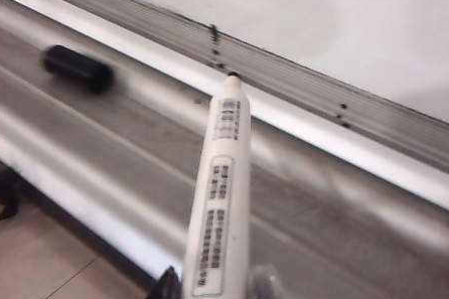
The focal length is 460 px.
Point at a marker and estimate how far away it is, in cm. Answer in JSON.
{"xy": [214, 267], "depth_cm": 9.8}
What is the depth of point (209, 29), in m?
0.199
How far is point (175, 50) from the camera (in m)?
0.213
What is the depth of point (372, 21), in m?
0.152
